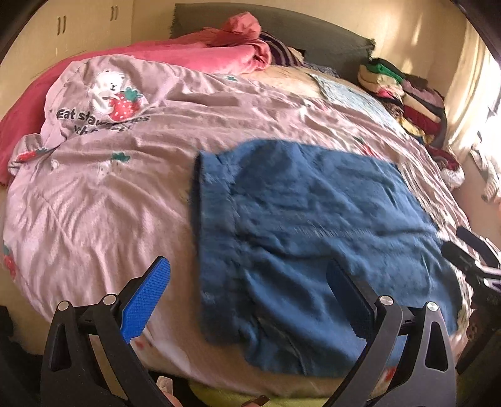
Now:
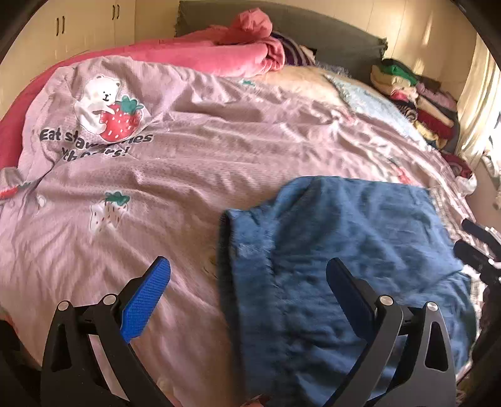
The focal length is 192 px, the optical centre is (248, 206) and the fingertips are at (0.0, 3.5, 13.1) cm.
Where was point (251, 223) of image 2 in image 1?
[216, 160]
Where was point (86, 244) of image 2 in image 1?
[94, 185]
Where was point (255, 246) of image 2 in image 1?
[218, 176]
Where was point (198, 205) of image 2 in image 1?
[181, 158]
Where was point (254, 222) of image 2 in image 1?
[218, 160]
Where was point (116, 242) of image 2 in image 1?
[118, 181]
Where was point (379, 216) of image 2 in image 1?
[334, 173]
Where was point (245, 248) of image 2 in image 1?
[209, 175]
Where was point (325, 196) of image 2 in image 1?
[278, 150]
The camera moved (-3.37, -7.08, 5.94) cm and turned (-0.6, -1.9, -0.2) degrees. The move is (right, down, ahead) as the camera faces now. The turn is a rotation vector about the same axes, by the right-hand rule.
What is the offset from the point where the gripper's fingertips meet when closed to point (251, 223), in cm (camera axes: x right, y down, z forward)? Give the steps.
In image 1: (216, 160)
Lens distortion: small
Corrected for the turn = (216, 160) rotated by (0.6, 1.9, 0.2) degrees = (223, 158)
Shift in y = 158 - 223 = -65 px
Pixels from centre = 158 - 206 = -48 px
Depth = (focal length · move down - pixels from centre · move ahead) / shift = (192 · (-7.08) - (-48) · 5.94) / (-65) = (-1359.36 - (-285.12)) / (-65) = -1074.24 / (-65) = 16.5 cm
Right of the camera = (x - centre x) · depth / focal length = (251 - 248) · 16.5 / 192 = 0.3 cm
Down from the camera = (y - centre y) · depth / focal length = (223 - 206) · 16.5 / 192 = 1.5 cm
Offset = (right, down, depth) - fingertips = (0.3, 1.5, 16.5) - (0.0, 3.5, 13.1) = (0.3, -2.0, 3.4) cm
Between the fingers? no
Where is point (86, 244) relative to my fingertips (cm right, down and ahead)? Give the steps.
In image 1: (94, 185)
Lens distortion: too large to triangulate
Depth by eye ≈ 14.6 cm
Right of the camera ≈ -17.0 cm
Down from the camera ≈ 4.0 cm
Offset = (right, down, depth) - fingertips = (-17.0, 4.0, 14.6) - (0.0, 3.5, 13.1) = (-17.0, 0.5, 1.5) cm
Between the fingers? no
